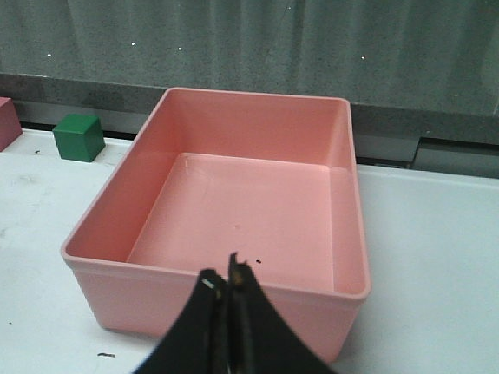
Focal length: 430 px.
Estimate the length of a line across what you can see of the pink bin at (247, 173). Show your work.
Real size ≈ 23.5 cm
Opposite edges: (98, 195), (363, 234)
Apparent size = √((363 - 98)² + (234 - 195)²) = 268 px
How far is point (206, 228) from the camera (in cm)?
49.8
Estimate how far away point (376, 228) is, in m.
0.501
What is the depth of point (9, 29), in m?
0.756
